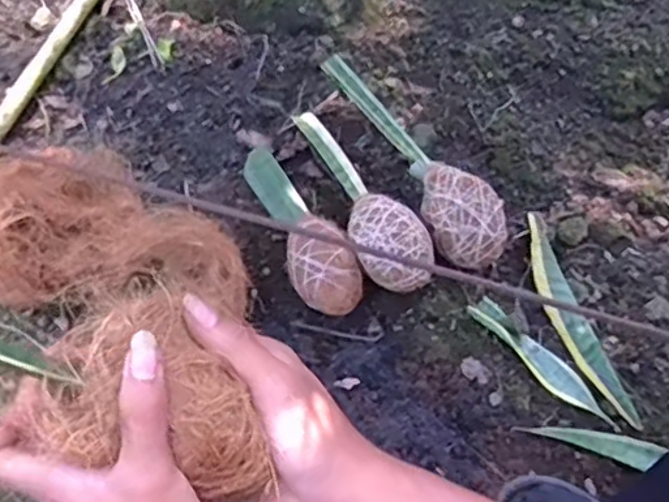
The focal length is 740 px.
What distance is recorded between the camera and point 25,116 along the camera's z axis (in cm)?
89.5

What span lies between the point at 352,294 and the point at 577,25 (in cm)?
53.1

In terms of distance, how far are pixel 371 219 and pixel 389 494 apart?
43.3cm

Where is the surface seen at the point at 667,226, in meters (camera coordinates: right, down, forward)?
(0.375, -0.028, 0.834)

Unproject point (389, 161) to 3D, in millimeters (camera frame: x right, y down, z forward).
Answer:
(64, -106, 868)

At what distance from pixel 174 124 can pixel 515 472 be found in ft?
1.845

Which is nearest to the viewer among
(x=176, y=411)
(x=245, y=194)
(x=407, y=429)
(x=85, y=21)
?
(x=176, y=411)

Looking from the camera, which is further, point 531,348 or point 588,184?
point 588,184

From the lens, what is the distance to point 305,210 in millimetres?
801

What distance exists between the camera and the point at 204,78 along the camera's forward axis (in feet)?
3.116

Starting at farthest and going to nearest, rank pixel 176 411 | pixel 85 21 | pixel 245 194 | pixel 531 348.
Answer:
pixel 85 21 → pixel 245 194 → pixel 531 348 → pixel 176 411

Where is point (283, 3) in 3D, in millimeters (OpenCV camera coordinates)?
(-67, -327, 979)

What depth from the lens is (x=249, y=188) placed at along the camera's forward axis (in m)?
0.846

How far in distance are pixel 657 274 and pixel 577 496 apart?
0.280m

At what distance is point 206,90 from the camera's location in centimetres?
94.0

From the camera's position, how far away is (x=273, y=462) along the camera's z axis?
342mm

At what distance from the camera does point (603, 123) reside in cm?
91.2

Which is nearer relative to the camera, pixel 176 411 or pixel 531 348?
pixel 176 411

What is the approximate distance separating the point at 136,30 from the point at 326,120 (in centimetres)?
29.8

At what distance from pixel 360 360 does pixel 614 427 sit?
0.251 meters

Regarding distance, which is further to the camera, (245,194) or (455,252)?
(245,194)

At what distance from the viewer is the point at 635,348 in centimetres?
74.3

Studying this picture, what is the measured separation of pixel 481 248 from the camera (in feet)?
2.458
